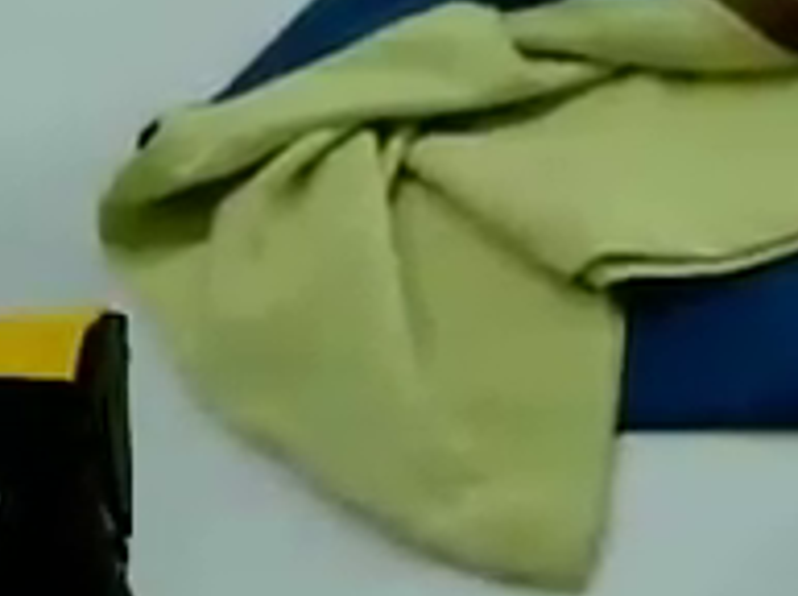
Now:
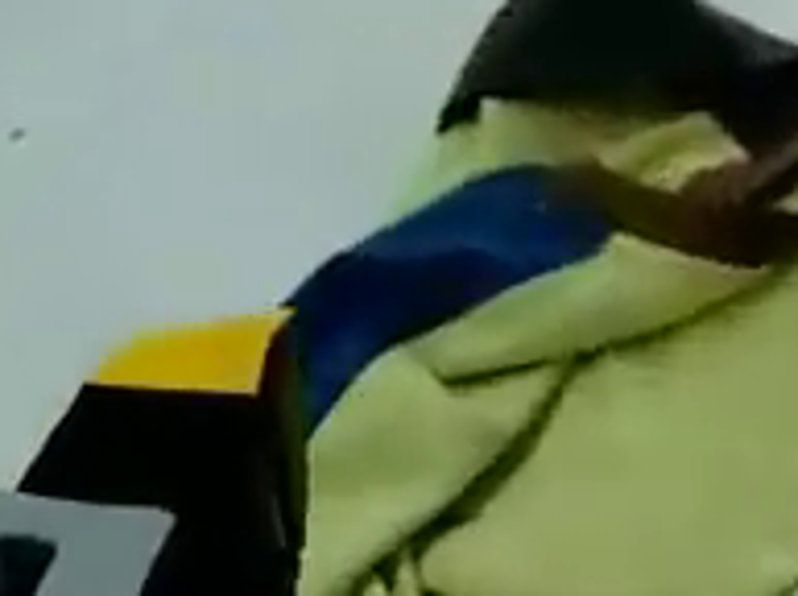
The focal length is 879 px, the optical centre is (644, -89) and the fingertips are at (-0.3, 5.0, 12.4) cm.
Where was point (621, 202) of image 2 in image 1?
out of view
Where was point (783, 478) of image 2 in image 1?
[725, 195]
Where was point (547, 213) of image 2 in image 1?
out of view
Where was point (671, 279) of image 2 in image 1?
[716, 30]
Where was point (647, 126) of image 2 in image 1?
out of view
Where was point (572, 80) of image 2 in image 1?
out of view
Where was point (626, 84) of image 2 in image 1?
out of view
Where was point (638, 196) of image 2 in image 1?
out of view
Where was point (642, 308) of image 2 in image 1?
[685, 43]
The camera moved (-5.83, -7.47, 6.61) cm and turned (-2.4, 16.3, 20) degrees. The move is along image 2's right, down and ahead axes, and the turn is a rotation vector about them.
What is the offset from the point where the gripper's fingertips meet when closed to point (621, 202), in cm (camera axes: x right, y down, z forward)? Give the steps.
Match in image 1: out of view, so can't triangulate
Estimated depth ≈ 26.1 cm
Right of the camera ≈ -0.7 cm
Down from the camera ≈ 9.0 cm
Offset = (right, down, depth) - fingertips = (-0.7, 9.0, 26.1) - (-0.3, 5.0, 12.4) = (-0.4, 4.0, 13.7) cm
Is that point where the fingertips would close? no
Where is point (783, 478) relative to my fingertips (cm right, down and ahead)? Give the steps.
Match in image 1: (725, 195)
Lens distortion: too large to triangulate
Estimated depth ≈ 19.2 cm
Right of the camera ≈ 3.6 cm
Down from the camera ≈ 14.7 cm
Offset = (right, down, depth) - fingertips = (3.6, 14.7, 19.2) - (-0.3, 5.0, 12.4) = (3.9, 9.7, 6.8) cm
Is that point where the fingertips would close? no
